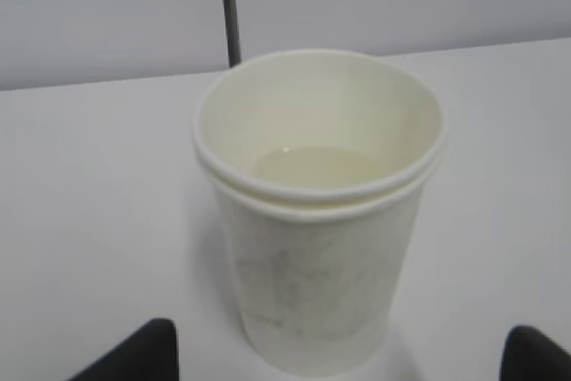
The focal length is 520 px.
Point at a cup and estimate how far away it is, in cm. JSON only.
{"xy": [336, 211], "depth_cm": 11.3}
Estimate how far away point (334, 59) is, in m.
0.157
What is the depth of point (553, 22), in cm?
41.1
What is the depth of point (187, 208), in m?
0.232
